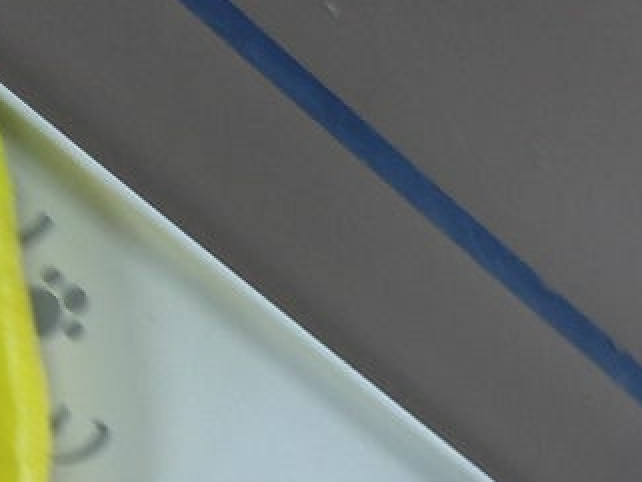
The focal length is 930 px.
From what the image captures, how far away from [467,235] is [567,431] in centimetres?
7.0

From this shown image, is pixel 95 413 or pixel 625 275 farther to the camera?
pixel 625 275

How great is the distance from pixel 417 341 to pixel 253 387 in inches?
2.00

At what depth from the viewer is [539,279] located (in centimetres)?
28.5

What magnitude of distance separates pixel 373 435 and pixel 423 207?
70 mm

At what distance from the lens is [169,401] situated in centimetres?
26.4

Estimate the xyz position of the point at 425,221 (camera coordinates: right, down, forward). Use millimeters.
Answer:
(31, -6, 280)

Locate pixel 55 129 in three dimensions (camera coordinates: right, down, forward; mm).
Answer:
(-71, -30, 256)

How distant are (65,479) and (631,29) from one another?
0.217 meters

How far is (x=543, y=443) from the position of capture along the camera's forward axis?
11.17 inches

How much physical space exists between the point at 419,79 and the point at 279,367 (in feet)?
0.313

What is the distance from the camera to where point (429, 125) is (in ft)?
0.921

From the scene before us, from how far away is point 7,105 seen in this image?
254 millimetres

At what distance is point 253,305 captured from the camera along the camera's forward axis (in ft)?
0.864

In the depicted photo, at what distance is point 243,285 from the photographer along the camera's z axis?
26.3 centimetres

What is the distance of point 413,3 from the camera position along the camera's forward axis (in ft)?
0.922

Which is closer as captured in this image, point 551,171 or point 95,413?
point 95,413

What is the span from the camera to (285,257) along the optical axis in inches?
10.72

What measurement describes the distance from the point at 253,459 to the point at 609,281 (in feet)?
0.405

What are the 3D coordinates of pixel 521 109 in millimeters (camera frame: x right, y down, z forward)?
(62, -41, 286)
